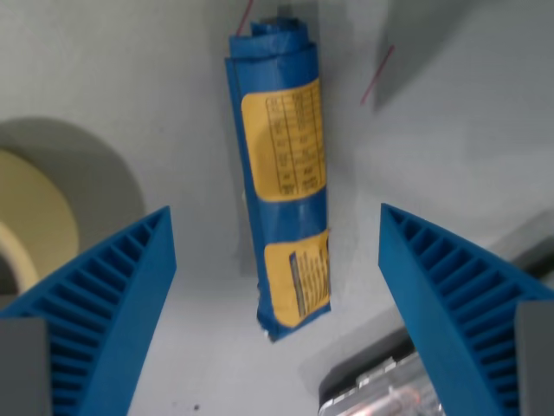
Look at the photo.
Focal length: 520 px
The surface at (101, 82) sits 24.2 centimeters from the camera.
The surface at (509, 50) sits 23.7 centimeters from the camera.
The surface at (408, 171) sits 26.1 centimeters from the camera.
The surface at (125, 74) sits 24.0 centimeters from the camera.
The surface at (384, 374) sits 29.7 centimeters from the camera.
